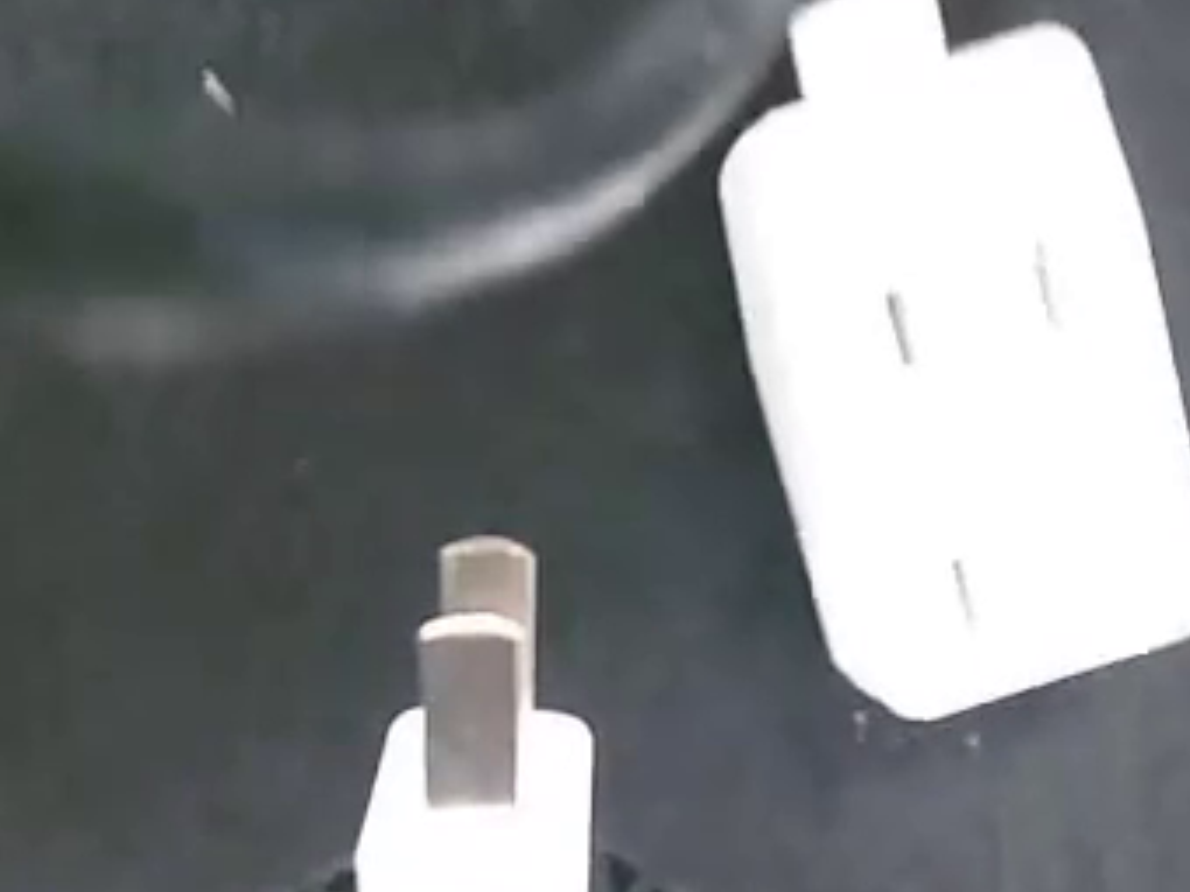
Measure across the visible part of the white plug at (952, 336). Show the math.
Actual span ≈ 3.0 cm
Edge pixels: (762, 387), (1157, 282)
Span in the image = sqrt((1157 - 762)^2 + (387 - 282)^2) = 409 px
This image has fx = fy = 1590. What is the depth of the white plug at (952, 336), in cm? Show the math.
Distance from the camera = focal length * actual span / span in the image = 1590 * 3.0 / 409 = 11.7 cm
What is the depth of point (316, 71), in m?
0.133
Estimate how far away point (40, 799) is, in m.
0.146
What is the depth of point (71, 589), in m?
0.142
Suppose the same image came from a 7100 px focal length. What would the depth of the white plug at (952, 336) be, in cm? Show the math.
Distance from the camera = focal length * actual span / span in the image = 7100 * 3.0 / 409 = 52.1 cm
